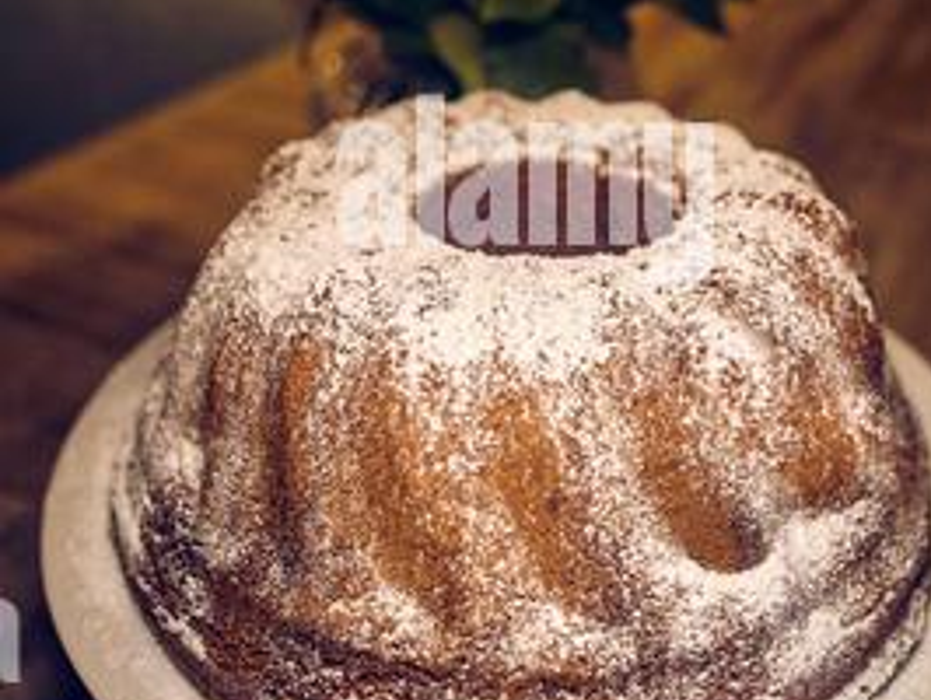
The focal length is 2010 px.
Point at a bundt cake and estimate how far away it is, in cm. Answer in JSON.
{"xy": [533, 460], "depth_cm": 66.1}
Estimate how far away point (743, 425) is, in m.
0.678
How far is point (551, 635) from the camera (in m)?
0.643
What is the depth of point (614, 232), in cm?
71.5
